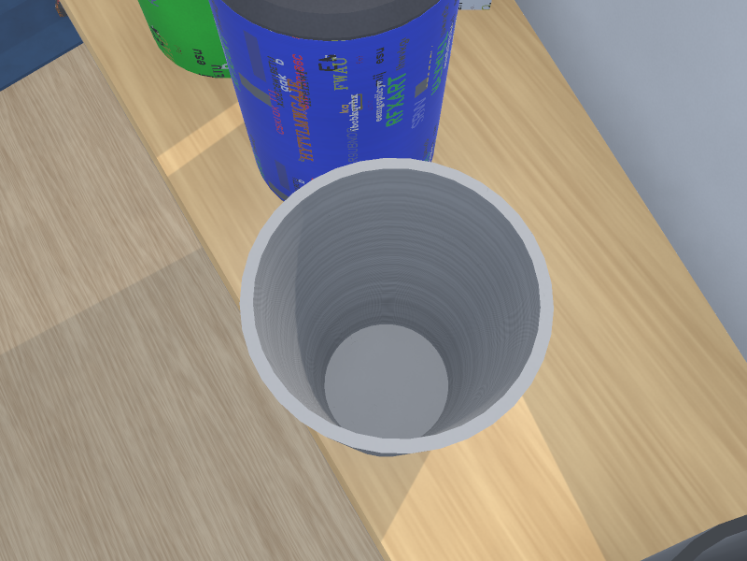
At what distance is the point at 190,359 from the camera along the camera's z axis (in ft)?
4.00

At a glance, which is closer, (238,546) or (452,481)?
(452,481)

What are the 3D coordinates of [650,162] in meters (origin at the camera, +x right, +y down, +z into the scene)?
(0.106, -0.045, 0.258)

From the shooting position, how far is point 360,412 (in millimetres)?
236

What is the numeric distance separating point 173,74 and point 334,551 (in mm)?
970

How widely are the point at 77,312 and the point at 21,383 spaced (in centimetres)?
15.6

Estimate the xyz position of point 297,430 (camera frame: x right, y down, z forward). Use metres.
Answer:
(-0.133, 0.262, 1.174)

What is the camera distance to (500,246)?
17.0 cm

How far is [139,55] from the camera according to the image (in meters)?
0.30

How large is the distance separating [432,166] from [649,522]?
0.485ft

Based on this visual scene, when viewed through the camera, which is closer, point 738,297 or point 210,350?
point 738,297

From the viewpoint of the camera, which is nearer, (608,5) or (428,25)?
(428,25)

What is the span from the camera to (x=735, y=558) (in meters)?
0.19

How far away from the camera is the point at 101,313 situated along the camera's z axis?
1249 mm

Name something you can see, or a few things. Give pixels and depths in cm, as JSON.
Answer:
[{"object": "cup", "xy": [396, 306], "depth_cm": 23.4}]

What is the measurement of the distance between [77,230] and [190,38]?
3.811 ft

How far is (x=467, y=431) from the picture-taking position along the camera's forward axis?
0.14m

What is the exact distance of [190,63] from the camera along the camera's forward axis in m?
0.28
